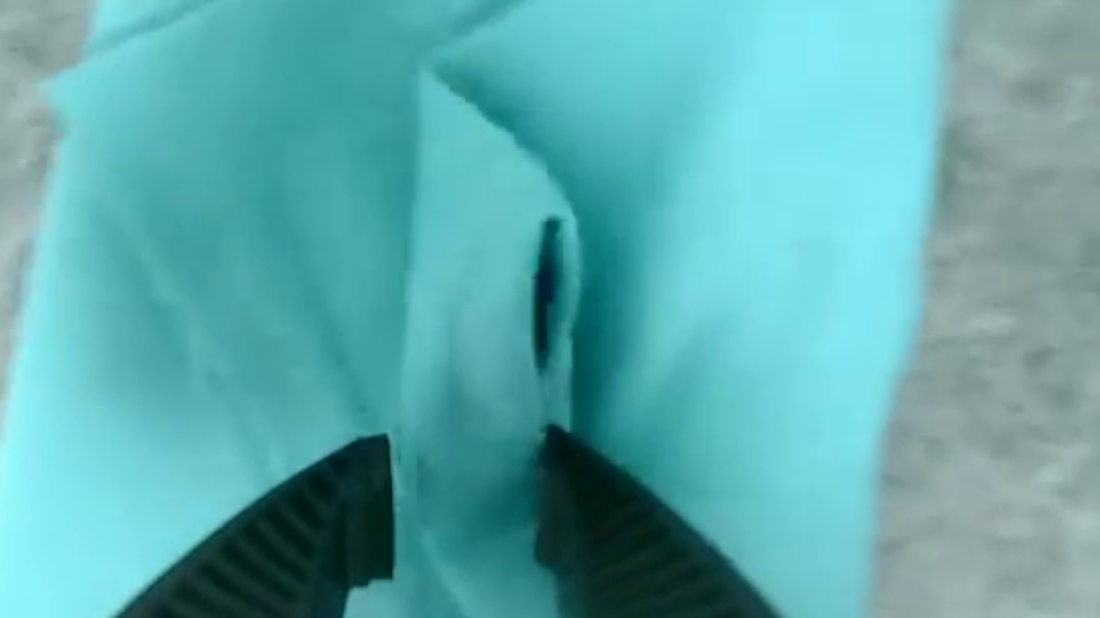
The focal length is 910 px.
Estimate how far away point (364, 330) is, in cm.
13.5
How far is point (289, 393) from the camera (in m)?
0.138
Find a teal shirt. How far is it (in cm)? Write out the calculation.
Pixel: (204, 285)
Edges: (42, 234), (911, 334)
Span in the image = sqrt((911 - 42)^2 + (334 - 234)^2) = 875 px
Physical span: about 13.2 cm
Depth = focal length * physical span / span in the image = 910 * 13.2 / 875 = 13.7 cm
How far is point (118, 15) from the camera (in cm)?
14.2
